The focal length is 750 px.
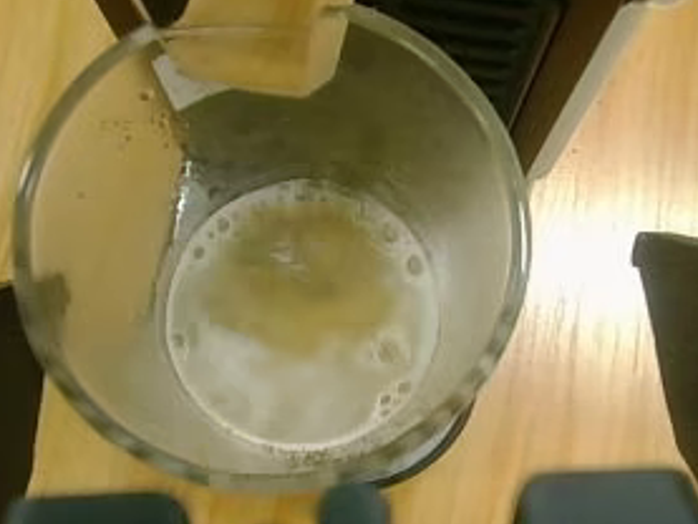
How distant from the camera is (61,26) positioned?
0.780 ft

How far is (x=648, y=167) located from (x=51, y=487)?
19.1cm

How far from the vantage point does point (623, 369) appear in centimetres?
20.4

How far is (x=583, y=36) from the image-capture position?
11.6 cm

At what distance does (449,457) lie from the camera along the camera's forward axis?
19.7 cm

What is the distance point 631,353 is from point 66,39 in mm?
192

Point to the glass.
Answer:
[102, 371]

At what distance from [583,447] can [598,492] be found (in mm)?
152

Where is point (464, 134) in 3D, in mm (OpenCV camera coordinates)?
(16, -18, 108)

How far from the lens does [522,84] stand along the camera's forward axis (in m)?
0.131

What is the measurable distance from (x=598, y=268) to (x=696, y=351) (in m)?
0.110

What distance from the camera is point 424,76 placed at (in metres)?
0.107

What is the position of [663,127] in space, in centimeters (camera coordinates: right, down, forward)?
(9.3, -3.9, 22.5)

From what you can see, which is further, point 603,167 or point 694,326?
point 603,167

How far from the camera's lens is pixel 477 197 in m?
0.111

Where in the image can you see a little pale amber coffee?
(296,313)

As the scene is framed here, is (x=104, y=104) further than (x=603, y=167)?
No

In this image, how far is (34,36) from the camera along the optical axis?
0.777 feet
